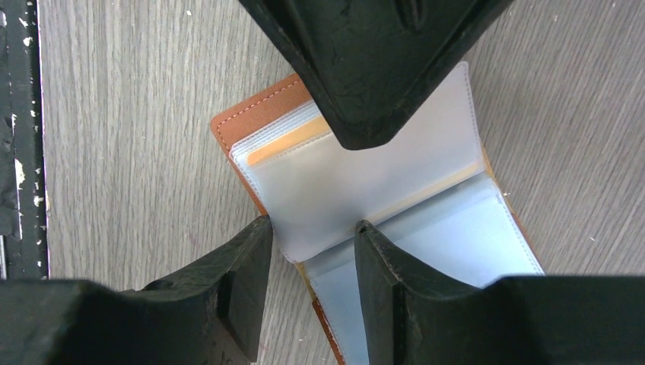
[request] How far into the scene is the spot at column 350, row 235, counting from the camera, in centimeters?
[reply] 14.6 cm.
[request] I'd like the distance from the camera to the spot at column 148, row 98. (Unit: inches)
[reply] 5.5 in.
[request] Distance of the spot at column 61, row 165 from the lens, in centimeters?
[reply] 14.8 cm.
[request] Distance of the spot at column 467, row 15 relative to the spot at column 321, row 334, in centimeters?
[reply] 17.0 cm.
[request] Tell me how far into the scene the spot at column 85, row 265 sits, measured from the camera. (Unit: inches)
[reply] 6.5 in.
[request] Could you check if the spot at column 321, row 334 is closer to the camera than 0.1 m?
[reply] No.
